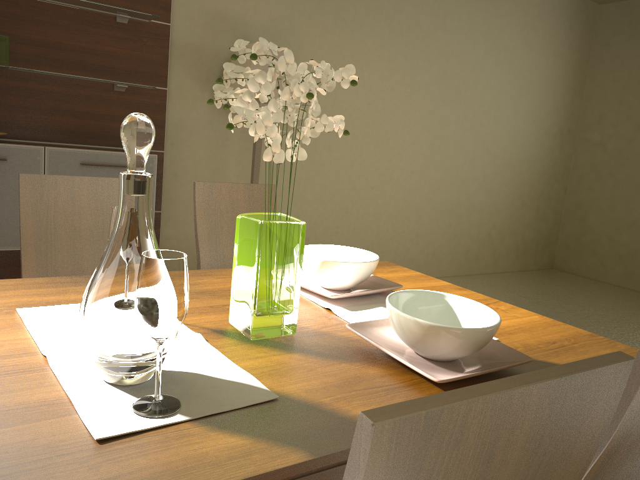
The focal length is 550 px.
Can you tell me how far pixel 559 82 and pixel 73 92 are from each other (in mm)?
4918

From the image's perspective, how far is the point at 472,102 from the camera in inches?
208

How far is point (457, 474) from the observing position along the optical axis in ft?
1.54

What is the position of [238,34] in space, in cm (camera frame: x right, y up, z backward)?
(-57, 144, -386)

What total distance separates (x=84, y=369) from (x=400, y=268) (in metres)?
1.27

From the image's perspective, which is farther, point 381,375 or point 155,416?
point 381,375

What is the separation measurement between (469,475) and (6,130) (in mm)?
3408

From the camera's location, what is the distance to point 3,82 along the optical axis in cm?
312

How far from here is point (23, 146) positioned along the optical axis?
2931mm

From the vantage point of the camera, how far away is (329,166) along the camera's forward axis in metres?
4.52

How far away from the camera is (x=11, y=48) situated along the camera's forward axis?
3104 mm

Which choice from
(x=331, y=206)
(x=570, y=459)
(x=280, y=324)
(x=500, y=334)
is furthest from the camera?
(x=331, y=206)

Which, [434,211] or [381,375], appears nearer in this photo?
[381,375]

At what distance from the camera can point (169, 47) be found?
358 centimetres

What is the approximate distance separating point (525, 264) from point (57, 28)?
5.15 meters

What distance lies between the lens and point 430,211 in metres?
5.26

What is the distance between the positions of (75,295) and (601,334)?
3.96m

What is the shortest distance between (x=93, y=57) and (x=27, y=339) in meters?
2.77

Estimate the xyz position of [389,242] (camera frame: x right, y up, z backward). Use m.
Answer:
(0.63, -0.03, -5.05)

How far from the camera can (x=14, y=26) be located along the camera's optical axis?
10.1ft

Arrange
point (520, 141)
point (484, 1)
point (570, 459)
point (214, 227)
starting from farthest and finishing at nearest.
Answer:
1. point (520, 141)
2. point (484, 1)
3. point (214, 227)
4. point (570, 459)

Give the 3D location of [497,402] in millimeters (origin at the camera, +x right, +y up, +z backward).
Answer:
(149, -136, -464)

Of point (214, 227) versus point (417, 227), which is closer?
point (214, 227)
